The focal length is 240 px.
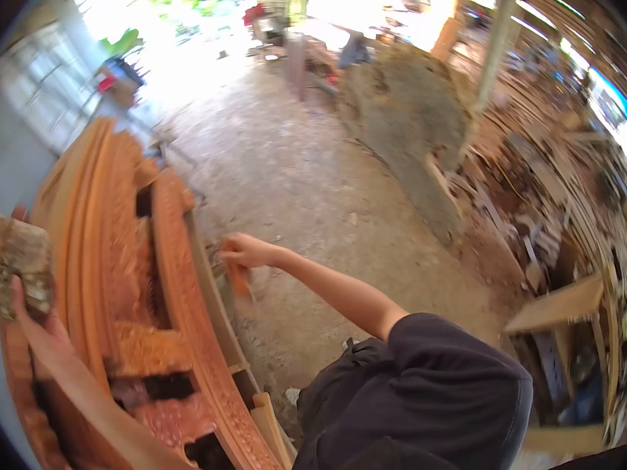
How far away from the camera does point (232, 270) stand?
525mm

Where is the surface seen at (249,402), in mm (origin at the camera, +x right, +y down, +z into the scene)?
(-308, 778, 895)

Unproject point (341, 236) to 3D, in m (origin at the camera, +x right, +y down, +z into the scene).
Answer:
(0.217, 0.014, 1.881)

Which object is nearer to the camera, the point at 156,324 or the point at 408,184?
the point at 156,324

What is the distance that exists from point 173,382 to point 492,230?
2.794m

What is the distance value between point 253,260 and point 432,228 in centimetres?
169.5

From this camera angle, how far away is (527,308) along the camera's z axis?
4.578ft

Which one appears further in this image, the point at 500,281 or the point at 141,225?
the point at 500,281

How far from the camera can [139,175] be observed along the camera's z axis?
2.963ft

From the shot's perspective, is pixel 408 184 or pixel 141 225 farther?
pixel 408 184

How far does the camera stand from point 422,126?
1.338 metres

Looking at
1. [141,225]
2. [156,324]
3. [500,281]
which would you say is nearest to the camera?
[156,324]

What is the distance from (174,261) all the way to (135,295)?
1.289 ft

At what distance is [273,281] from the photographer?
1.817m

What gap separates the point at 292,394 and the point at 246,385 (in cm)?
45.9

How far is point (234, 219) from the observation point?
203.6 cm

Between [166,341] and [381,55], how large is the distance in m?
2.047

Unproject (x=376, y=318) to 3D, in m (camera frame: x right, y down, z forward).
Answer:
(0.113, 0.152, 0.407)

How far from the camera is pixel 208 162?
8.236 ft

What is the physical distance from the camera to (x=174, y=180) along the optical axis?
4.212 feet

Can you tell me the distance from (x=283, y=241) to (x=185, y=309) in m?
1.098

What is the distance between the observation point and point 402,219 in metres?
1.908

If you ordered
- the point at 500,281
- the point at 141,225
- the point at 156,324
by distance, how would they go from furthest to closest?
1. the point at 500,281
2. the point at 141,225
3. the point at 156,324
